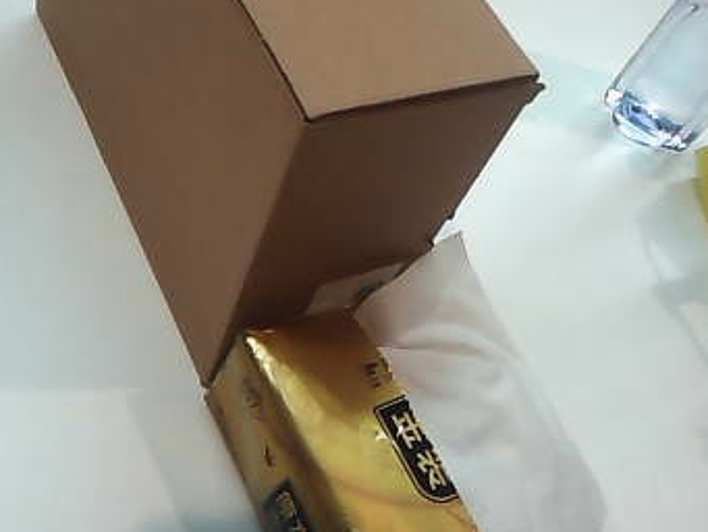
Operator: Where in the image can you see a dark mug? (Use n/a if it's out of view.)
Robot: n/a
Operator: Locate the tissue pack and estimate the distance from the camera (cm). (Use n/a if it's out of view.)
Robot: (387, 506), 33.2 centimeters
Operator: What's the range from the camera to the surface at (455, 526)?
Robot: I'd say 33.2 centimeters.
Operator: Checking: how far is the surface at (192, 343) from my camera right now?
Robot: It's 40.1 centimeters away.
